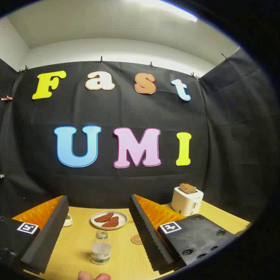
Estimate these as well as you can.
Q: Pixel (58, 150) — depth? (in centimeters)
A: 68.9 cm
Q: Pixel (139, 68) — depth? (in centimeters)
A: 109.4 cm
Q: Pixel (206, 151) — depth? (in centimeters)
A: 116.0 cm
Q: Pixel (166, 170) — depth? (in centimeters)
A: 93.6 cm
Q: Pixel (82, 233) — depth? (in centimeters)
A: 38.2 cm
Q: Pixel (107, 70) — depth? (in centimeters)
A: 96.1 cm
